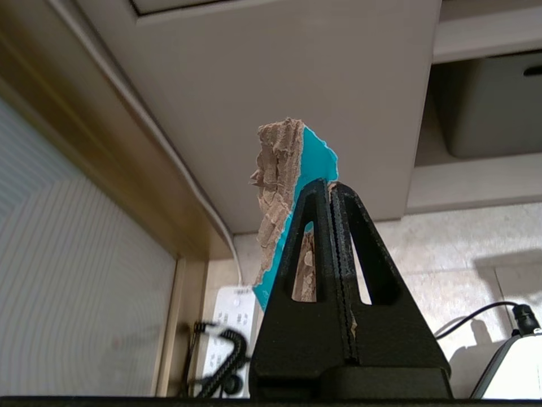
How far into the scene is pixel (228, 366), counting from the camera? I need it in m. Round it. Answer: 0.67 m.
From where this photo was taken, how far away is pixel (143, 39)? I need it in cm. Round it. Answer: 47 cm.
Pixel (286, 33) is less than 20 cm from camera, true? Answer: No.
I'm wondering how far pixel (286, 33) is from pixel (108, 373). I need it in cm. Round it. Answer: 54 cm.
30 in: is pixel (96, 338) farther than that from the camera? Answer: No.
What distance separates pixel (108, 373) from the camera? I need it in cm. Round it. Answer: 55 cm.
